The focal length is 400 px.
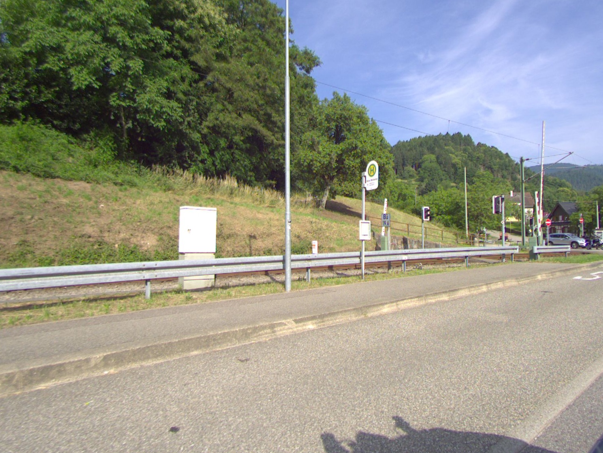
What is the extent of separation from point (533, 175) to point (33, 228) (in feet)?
110

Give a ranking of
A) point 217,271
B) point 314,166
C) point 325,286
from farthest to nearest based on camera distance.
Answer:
point 314,166
point 325,286
point 217,271

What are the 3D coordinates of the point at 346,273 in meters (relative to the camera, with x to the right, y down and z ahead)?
(1.40, 1.42, 12.53)

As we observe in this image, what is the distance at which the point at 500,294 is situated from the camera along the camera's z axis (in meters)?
9.37

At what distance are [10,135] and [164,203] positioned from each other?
7.37 meters

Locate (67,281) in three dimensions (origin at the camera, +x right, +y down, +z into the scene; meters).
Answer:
(-3.71, 0.83, 6.37)

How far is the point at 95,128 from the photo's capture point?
23.0 meters

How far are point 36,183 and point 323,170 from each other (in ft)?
64.2

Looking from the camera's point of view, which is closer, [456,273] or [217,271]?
[217,271]

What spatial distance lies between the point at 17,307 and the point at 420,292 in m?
7.40

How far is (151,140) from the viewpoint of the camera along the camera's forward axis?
88.0 feet

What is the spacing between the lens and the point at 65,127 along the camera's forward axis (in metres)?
23.5

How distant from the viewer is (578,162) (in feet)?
96.5

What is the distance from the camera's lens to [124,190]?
18659mm

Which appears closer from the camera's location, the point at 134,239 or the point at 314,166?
the point at 134,239

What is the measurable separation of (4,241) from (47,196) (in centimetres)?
279

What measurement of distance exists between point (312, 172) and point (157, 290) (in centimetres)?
2329

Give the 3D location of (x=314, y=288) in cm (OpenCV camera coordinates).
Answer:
(29, 133, 891)

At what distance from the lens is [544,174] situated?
124 ft

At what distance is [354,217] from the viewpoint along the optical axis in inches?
1288

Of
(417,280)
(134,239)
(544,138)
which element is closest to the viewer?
(417,280)

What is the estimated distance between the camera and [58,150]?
20623 millimetres

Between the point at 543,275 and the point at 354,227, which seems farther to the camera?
the point at 354,227
